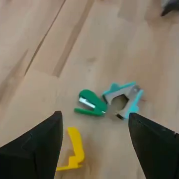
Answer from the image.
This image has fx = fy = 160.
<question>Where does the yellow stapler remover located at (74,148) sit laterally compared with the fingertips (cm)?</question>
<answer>left by 2.0</answer>
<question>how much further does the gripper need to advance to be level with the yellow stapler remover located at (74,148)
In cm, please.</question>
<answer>7.5</answer>
